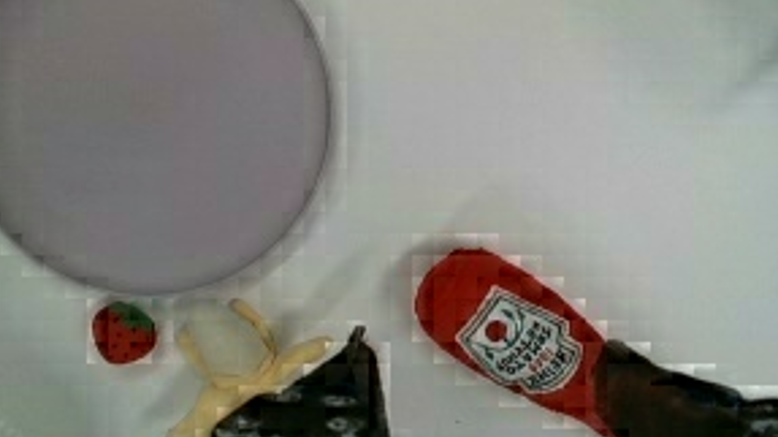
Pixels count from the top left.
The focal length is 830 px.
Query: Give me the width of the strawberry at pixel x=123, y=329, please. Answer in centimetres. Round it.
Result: 4 centimetres
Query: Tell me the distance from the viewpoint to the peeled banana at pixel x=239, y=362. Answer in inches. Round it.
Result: 22 inches
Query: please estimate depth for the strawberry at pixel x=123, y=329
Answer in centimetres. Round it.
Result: 55 centimetres
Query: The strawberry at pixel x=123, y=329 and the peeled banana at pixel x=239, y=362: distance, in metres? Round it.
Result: 0.08 metres
